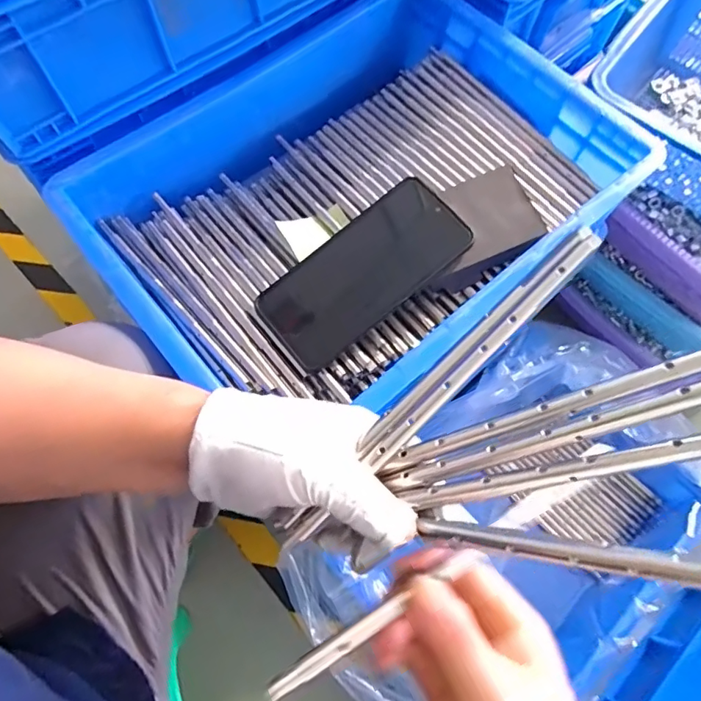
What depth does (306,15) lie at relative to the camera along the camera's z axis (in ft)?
1.530

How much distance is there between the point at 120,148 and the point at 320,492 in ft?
1.134

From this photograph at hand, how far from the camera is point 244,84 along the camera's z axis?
42.8cm

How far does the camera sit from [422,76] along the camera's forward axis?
47.9 centimetres

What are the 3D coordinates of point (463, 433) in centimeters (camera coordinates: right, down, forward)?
(5.2, 3.8, 22.8)

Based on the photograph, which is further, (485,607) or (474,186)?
(474,186)

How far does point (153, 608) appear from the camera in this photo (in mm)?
391

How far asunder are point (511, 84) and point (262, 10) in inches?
9.53

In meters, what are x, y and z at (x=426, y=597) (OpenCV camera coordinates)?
(0.032, 0.104, 0.209)

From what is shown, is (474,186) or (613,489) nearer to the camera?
(474,186)

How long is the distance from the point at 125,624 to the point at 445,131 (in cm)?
49.0

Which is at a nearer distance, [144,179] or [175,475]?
[175,475]

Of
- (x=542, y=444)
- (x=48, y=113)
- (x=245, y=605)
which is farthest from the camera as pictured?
(x=245, y=605)

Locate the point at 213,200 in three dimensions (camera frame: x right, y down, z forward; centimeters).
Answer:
(-12.2, -13.3, 44.0)

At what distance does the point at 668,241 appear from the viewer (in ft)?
1.814

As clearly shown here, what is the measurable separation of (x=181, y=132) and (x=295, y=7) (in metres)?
0.170

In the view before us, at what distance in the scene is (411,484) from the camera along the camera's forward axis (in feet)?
0.760

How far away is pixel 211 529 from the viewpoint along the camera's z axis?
67.6cm

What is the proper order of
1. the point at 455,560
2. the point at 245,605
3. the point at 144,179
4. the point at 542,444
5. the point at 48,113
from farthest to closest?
the point at 245,605 > the point at 144,179 > the point at 48,113 > the point at 455,560 > the point at 542,444

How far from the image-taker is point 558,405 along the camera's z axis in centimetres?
21.5

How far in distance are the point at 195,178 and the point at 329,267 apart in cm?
19.1

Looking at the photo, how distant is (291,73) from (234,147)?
0.084m

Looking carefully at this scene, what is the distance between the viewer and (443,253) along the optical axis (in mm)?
369
